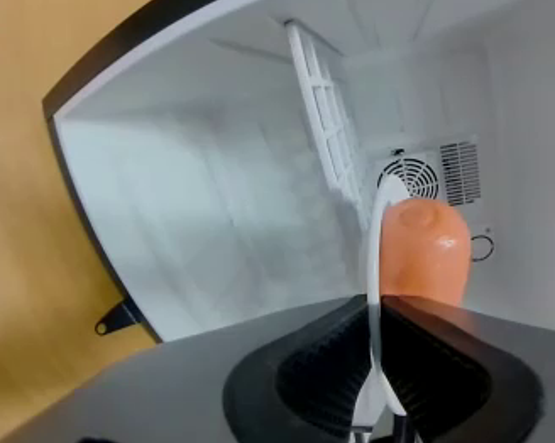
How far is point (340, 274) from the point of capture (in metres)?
0.40

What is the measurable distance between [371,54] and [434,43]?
74 mm

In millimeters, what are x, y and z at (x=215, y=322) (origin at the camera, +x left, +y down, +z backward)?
(80, 124, -333)

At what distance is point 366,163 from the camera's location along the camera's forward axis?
11.31 inches

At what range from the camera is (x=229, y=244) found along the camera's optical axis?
37.9 cm

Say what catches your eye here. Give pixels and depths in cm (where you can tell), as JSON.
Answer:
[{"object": "food", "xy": [427, 246], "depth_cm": 10.0}, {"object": "plate", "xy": [378, 281]}, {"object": "fan vent", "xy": [415, 176], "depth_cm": 27.8}]

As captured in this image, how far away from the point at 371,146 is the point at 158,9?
0.26m

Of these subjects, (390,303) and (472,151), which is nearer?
(390,303)

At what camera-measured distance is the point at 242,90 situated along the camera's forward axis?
0.28 m

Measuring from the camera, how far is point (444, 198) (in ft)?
0.92

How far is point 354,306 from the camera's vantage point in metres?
0.10

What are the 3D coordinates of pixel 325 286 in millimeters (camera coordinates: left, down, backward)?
(-75, 109, -424)

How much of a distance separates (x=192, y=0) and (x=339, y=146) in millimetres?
129

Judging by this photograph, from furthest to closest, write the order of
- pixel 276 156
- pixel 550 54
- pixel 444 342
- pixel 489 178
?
pixel 276 156
pixel 489 178
pixel 550 54
pixel 444 342

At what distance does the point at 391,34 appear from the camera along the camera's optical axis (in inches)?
6.39

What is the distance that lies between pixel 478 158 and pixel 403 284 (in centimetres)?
24.9

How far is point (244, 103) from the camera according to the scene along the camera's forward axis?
330 millimetres

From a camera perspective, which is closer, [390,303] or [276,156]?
[390,303]
